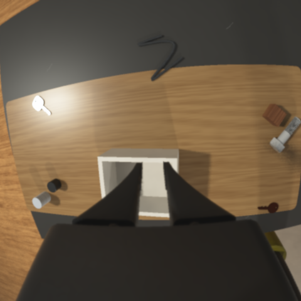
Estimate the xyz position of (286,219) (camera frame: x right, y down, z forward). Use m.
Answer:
(0.280, 0.141, 0.336)

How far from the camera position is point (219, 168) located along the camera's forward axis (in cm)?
33.9

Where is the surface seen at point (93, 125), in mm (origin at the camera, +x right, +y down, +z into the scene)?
(-104, -47, 361)

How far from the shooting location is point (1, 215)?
60.72 inches

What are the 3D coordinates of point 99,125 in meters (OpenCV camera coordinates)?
(-0.093, -0.046, 0.359)

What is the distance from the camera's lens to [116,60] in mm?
329

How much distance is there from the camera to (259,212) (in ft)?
1.126

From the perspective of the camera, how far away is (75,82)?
350 millimetres

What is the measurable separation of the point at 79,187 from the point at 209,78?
12.67 inches

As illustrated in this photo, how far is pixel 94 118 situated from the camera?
358 millimetres

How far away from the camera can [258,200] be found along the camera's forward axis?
1.110 feet

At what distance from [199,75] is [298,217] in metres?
0.348

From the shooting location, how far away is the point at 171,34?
30.3cm

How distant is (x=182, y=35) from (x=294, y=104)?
0.753ft

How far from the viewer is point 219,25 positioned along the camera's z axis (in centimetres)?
28.5
